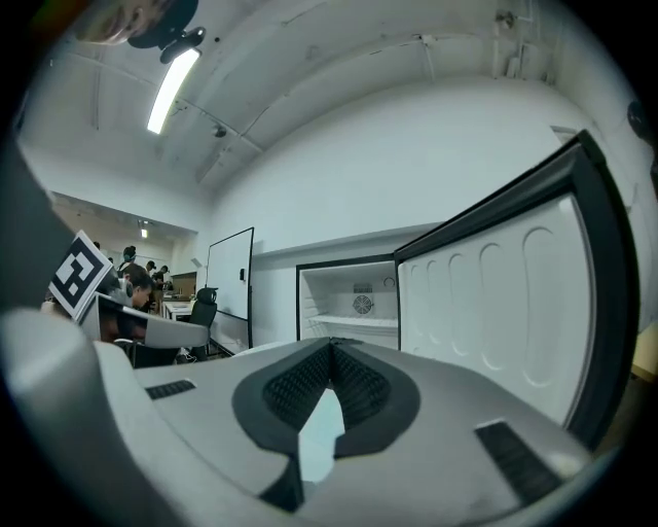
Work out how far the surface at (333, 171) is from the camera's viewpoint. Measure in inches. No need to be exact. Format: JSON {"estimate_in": 44}
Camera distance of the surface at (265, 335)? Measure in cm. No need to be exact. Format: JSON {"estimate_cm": 144}
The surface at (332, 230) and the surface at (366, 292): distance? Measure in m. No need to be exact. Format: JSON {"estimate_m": 0.56}
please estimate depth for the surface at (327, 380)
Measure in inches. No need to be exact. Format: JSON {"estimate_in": 4}
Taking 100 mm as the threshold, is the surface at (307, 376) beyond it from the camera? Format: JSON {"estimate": false}
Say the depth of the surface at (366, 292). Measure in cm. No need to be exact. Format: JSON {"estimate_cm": 65}
